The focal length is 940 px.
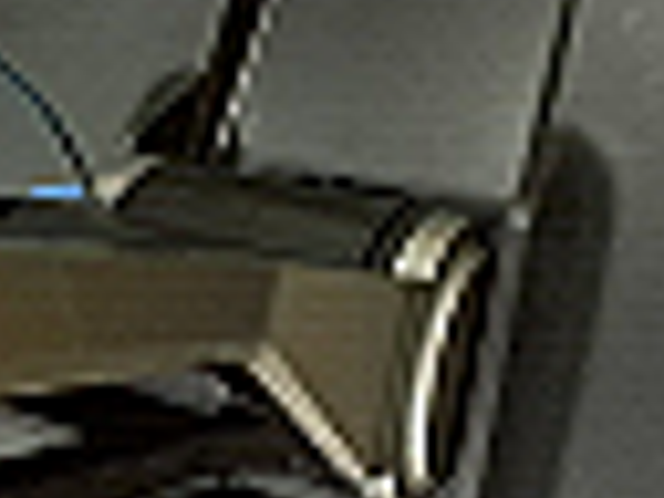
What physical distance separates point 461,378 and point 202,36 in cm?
24.9

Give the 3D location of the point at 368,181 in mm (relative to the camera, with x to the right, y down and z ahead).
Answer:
(19, -36, 489)

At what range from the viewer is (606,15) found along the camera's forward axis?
425mm

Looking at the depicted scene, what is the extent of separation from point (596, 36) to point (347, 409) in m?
0.22

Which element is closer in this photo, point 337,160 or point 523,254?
point 523,254

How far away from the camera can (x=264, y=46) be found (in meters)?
0.54

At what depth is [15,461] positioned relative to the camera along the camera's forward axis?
0.813ft

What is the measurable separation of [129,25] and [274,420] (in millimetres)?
296

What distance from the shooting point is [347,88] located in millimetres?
507

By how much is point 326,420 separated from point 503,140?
20.4 centimetres

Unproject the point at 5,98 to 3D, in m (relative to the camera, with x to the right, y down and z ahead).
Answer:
(-0.200, -0.093, 0.570)

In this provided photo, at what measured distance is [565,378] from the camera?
40.4 centimetres

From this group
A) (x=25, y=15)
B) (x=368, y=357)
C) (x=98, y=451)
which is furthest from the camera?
(x=25, y=15)

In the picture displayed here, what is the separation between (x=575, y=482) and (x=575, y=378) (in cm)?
4.2

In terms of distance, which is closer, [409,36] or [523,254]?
[523,254]

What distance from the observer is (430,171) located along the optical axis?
47.6cm

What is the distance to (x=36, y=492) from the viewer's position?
0.774 ft

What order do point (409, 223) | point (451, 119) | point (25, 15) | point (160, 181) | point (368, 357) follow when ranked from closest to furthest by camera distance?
point (368, 357)
point (409, 223)
point (160, 181)
point (451, 119)
point (25, 15)

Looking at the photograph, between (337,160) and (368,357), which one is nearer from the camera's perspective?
(368,357)

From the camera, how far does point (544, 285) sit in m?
0.41

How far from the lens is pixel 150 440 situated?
0.28 m

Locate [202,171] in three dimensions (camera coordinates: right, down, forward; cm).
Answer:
(-5.8, -3.5, 42.0)

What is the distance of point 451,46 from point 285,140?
10.4 centimetres
